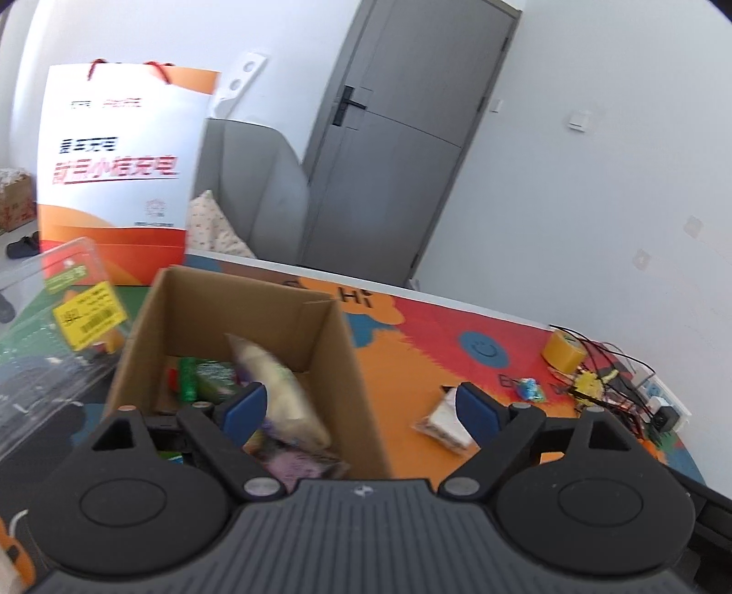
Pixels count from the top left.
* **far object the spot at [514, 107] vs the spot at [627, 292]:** the spot at [514, 107]
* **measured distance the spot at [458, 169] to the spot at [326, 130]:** 80 cm
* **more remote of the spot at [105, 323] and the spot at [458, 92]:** the spot at [458, 92]
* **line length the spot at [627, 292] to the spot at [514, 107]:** 116 cm
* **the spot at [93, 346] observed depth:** 22 cm
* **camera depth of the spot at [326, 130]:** 164 cm
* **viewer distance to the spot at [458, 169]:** 186 cm
